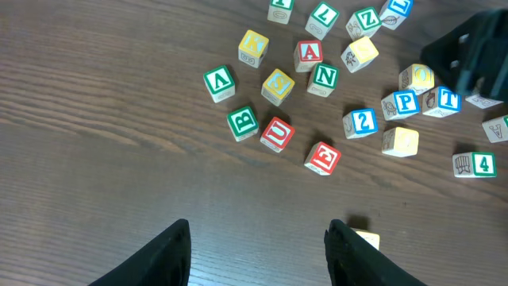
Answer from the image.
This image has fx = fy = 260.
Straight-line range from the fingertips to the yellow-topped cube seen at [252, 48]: 0.27 meters.
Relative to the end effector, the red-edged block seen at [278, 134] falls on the right.
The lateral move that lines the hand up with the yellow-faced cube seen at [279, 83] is 0.03 meters to the right.
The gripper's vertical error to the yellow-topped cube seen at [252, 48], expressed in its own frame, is 0.04 meters up.
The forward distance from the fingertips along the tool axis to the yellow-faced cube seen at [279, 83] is 0.25 meters.
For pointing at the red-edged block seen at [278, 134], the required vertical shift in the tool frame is down.
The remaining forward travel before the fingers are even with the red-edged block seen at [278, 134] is 0.21 meters.
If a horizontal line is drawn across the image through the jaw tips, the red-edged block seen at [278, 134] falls above it.
